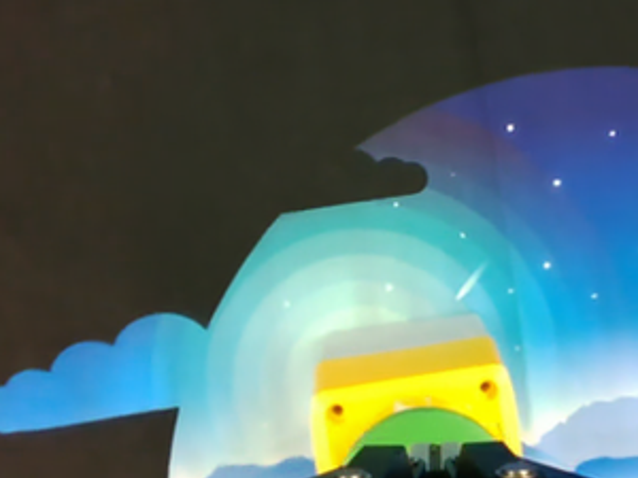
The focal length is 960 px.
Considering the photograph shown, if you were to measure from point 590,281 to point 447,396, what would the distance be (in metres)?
0.10

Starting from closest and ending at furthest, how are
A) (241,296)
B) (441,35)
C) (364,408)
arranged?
(364,408), (441,35), (241,296)

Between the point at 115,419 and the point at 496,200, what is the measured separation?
0.18 m

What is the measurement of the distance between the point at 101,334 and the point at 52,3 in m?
0.13

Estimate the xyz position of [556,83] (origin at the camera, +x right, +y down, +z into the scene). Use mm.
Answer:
(95, -63, 378)

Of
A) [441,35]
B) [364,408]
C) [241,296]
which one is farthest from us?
[241,296]

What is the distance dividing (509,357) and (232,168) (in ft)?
0.46

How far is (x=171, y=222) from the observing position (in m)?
0.39

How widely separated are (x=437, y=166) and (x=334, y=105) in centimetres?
4.8

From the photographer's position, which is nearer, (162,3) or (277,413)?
(162,3)

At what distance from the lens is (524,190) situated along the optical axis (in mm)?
388

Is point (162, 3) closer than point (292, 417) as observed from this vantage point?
Yes

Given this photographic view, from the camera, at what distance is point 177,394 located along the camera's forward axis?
409mm

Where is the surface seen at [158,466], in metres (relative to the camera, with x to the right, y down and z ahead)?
(-0.066, 0.095, 0.416)

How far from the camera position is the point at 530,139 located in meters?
0.38

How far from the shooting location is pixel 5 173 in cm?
39.1

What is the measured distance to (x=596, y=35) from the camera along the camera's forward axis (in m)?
0.37

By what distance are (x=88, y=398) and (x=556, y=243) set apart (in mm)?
202

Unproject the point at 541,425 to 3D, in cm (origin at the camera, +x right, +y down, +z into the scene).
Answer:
(9.6, 8.1, 40.9)

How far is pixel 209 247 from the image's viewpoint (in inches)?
15.57

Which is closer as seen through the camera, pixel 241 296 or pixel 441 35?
pixel 441 35

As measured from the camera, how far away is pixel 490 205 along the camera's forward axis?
38.9 centimetres

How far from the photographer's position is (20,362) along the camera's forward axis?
0.41 m
